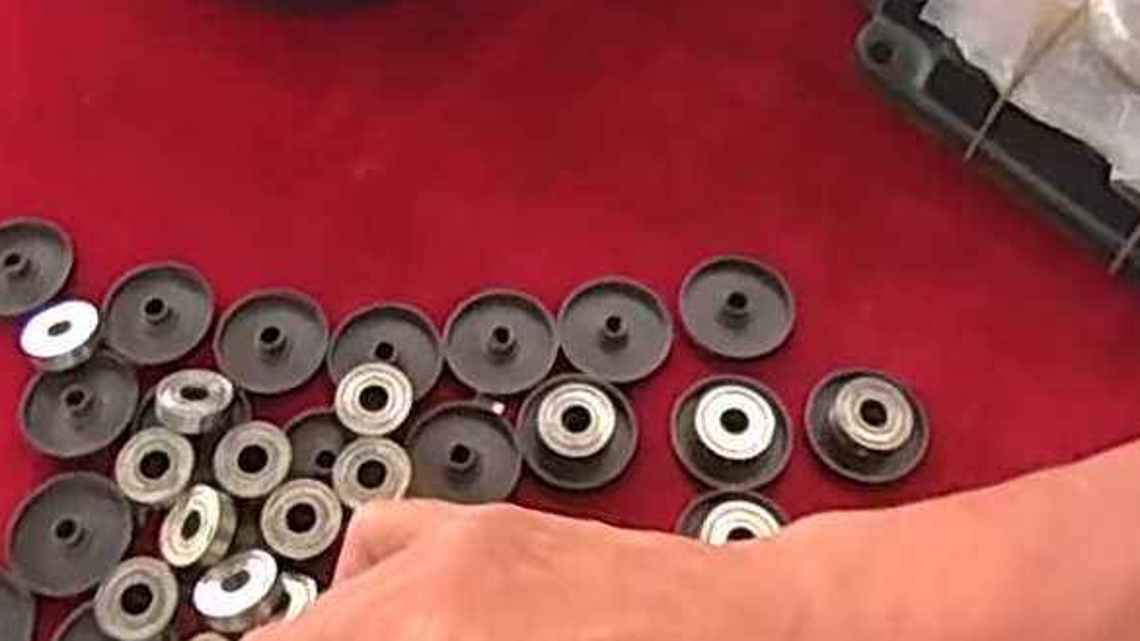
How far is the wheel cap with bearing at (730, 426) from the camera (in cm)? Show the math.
Endpoints: (669, 433), (792, 433)
Actual size ~ 3.5 cm
Size in pixels = 792 - 669 = 123 px
Focal length ~ 1290 px
Depth = focal length * actual size / size in pixels = 1290 * 3.5 / 123 = 36.7 cm
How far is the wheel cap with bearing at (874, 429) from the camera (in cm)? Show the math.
Endpoints: (804, 431), (929, 431)
Actual size ~ 3.5 cm
Size in pixels = 929 - 804 = 125 px
Depth = focal length * actual size / size in pixels = 1290 * 3.5 / 125 = 36.1 cm
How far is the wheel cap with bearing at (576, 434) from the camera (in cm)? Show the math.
Endpoints: (516, 434), (637, 434)
Actual size ~ 3.4 cm
Size in pixels = 637 - 516 = 121 px
Depth = focal length * actual size / size in pixels = 1290 * 3.4 / 121 = 36.2 cm
